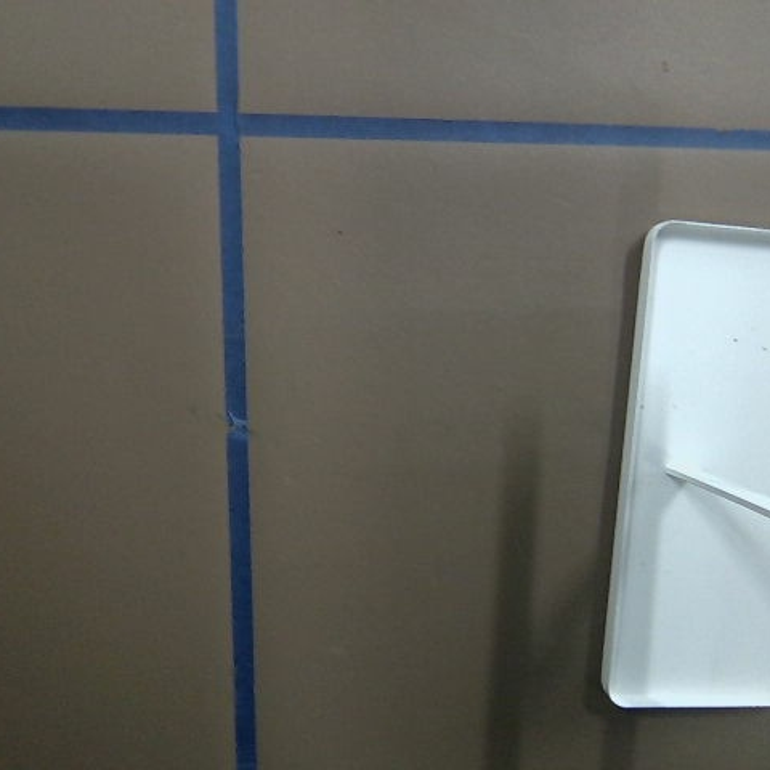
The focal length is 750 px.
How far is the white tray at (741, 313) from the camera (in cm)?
38.0
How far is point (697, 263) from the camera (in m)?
0.36
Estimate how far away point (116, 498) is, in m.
0.34
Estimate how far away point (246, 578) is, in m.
0.35
